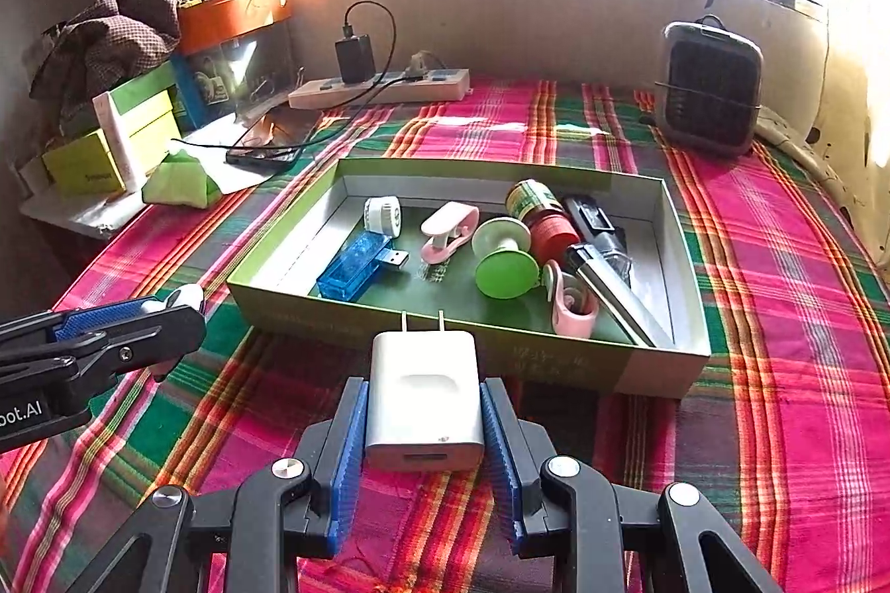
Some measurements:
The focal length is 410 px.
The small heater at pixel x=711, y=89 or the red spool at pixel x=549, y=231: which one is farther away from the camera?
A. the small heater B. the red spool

A

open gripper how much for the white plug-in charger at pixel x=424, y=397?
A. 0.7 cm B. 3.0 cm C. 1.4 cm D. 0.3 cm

B

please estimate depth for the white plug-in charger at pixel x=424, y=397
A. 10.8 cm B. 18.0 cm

A

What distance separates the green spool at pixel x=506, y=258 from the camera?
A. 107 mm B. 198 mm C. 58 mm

B

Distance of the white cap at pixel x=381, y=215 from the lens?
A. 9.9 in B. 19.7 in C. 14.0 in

A

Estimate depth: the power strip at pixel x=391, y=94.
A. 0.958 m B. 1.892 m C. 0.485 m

C

